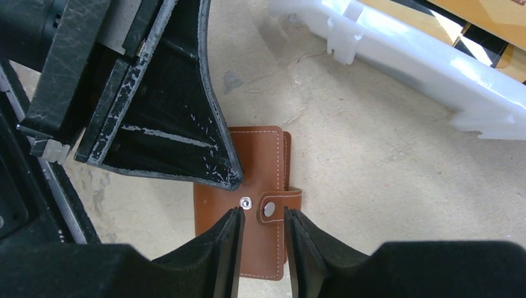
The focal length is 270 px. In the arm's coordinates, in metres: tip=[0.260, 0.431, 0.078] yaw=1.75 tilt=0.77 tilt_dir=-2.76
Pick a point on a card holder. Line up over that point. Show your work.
Card holder: pixel (263, 195)
Going straight down, the gripper lands at: (274, 189)
Offset right in the image ≈ -0.007 m
Offset up in the image ≈ -0.004 m
Image right, in the arm's axes = (cos(yaw), sin(yaw)) = (cos(1.75), sin(1.75)) = (-0.178, 0.984)
Image up, in the arm's axes = (-sin(yaw), cos(yaw)) = (-0.984, -0.178)
Move = offset right × image right + offset up × image up = -0.007 × (-0.178, 0.984) + (-0.004) × (-0.984, -0.178) = (0.005, -0.006) m
Target = tip + move = (0.260, 0.431) + (0.005, -0.006) = (0.265, 0.425) m
Length of the move = √(0.005² + (-0.006)²) = 0.008 m
Already lined up (within 0.02 m)? 0.008 < 0.02, so yes
